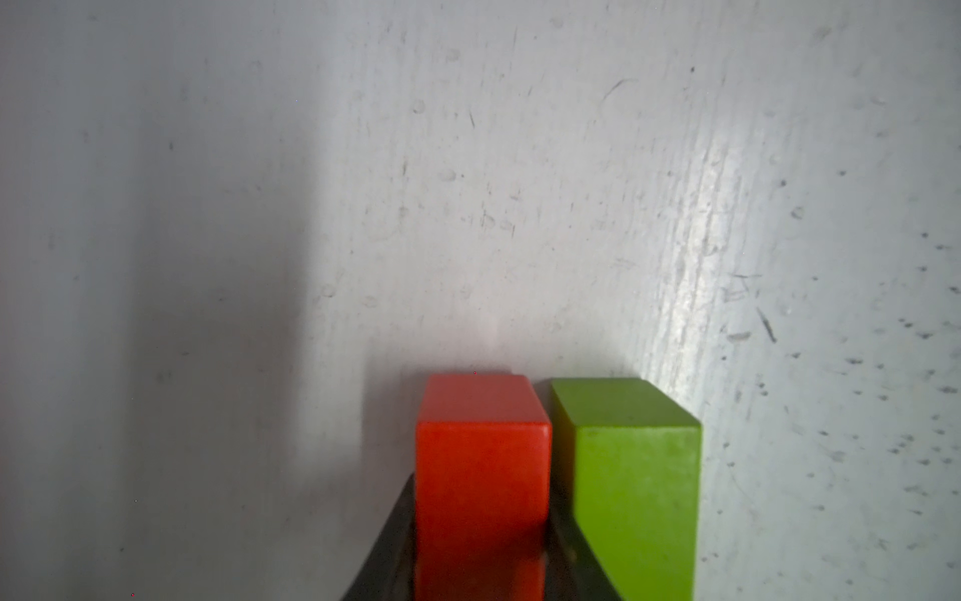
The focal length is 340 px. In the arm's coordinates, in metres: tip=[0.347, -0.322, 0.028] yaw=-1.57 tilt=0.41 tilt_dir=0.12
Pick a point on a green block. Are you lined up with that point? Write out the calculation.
Green block: at (625, 434)
Going straight down, the gripper lands at: (479, 484)
Gap right in the picture ~ 0.035 m
Gap up in the picture ~ 0.022 m
Picture right, in the arm's axes = (cos(yaw), sin(yaw)) = (cos(-1.57), sin(-1.57)) = (0.001, -1.000)
Picture up, in the arm's axes = (-sin(yaw), cos(yaw)) = (1.000, 0.001)
Move = gap right * picture right + gap up * picture up = 0.035 * (0.001, -1.000) + 0.022 * (1.000, 0.001) = (0.022, -0.035) m
Target = tip + move = (0.347, -0.322) + (0.022, -0.035) = (0.369, -0.357) m
Distance to move = sqrt(0.022**2 + (-0.035)**2) = 0.041 m
Lined up (within 0.02 m)? 0.041 >= 0.02, so no
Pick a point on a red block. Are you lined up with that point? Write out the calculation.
Red block: at (482, 477)
Going straight down, the gripper lands at: (479, 484)
Gap right in the picture ~ 0.002 m
Gap up in the picture ~ 0.015 m
Picture right, in the arm's axes = (cos(yaw), sin(yaw)) = (cos(-1.57), sin(-1.57)) = (0.001, -1.000)
Picture up, in the arm's axes = (-sin(yaw), cos(yaw)) = (1.000, 0.001)
Move = gap right * picture right + gap up * picture up = 0.002 * (0.001, -1.000) + 0.015 * (1.000, 0.001) = (0.015, -0.002) m
Target = tip + move = (0.347, -0.322) + (0.015, -0.002) = (0.362, -0.324) m
Distance to move = sqrt(0.015**2 + (-0.002)**2) = 0.015 m
Lined up (within 0.02 m)? 0.015 < 0.02, so yes
